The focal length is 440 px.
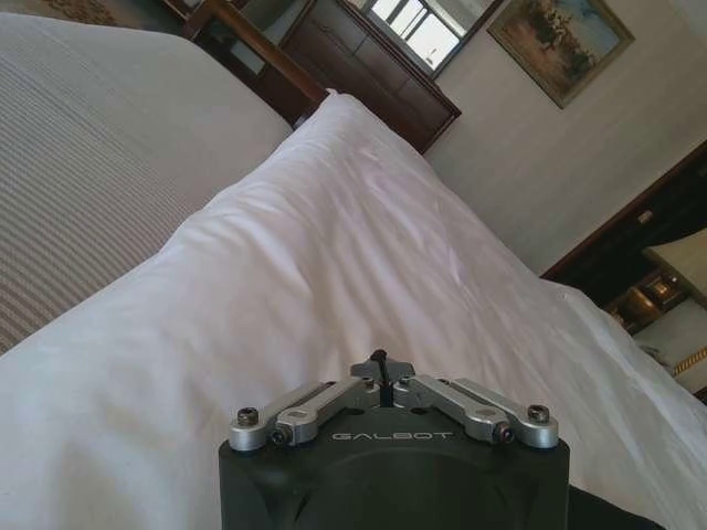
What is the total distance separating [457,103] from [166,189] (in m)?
3.004

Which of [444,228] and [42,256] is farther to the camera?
[444,228]

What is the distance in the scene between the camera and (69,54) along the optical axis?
0.709 meters

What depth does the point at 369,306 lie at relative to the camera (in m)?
0.405

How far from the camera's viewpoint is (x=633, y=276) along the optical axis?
3.444m

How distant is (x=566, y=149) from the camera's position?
10.847 ft

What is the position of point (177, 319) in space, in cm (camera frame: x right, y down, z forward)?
(-9.6, 2.7, 23.3)

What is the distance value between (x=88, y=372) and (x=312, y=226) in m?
0.273

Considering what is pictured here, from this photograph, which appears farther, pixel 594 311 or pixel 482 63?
pixel 482 63

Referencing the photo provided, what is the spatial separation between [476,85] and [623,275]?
6.249 feet

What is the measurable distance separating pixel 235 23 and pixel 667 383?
1.723 m

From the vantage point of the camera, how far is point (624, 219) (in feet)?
11.097

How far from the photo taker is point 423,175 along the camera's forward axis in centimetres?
121.8

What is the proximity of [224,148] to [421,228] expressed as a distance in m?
0.443

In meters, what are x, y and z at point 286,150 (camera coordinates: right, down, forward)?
(-0.123, -0.214, 0.781)

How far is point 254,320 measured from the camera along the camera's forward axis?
263 mm

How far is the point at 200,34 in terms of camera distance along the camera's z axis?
1.345 meters

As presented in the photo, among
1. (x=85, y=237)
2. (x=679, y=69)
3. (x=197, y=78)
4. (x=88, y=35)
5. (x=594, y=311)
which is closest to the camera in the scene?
(x=85, y=237)

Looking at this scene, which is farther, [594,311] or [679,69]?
[679,69]

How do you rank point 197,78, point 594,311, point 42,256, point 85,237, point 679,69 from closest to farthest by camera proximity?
point 42,256 < point 85,237 < point 197,78 < point 594,311 < point 679,69

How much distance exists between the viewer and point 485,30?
3006 mm

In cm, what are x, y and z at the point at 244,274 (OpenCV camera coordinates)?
(-7.6, 0.3, 30.0)

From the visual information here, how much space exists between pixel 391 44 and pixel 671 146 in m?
2.272
